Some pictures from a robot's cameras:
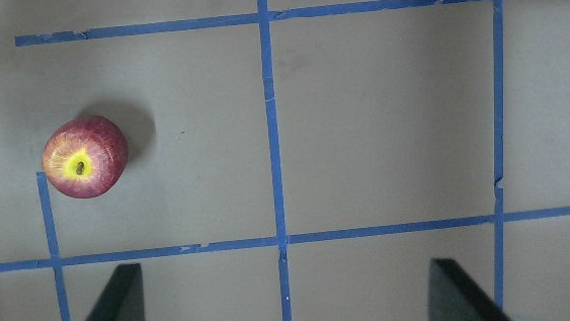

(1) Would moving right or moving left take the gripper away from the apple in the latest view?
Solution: right
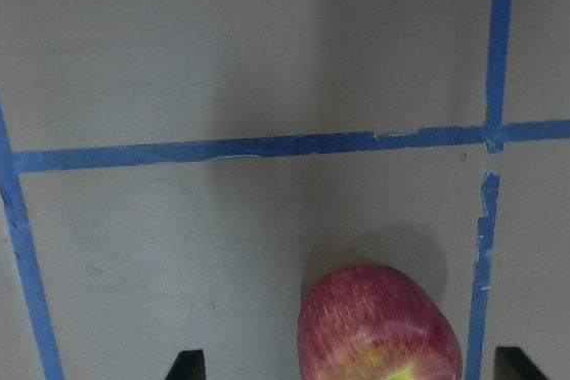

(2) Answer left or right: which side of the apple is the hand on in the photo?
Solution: left
